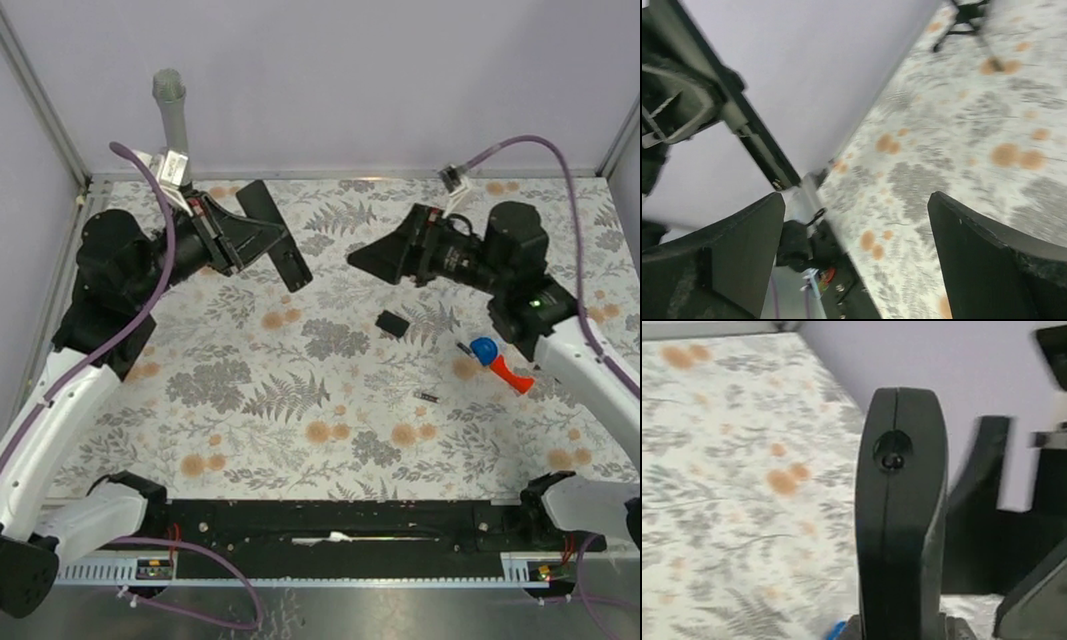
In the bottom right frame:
camera range to the remote control at pixel <899, 518> (cm)	8.7
the point at <916, 334> distance to camera (cm)	90.3
the remote control at pixel <899, 518> distance from the point at <916, 334> (cm)	84.8
depth gap the point at <1002, 449> vs the point at <1053, 627> (cm)	9.5
more distant of the point at <762, 445> / the point at <976, 494>	point at <762, 445>
camera depth of the point at <836, 538> (cm)	73.8
distance from camera to the point at <1031, 618> (cm)	22.2
the point at <1053, 627> ↔ the point at <1002, 449> distance (cm)	12.1
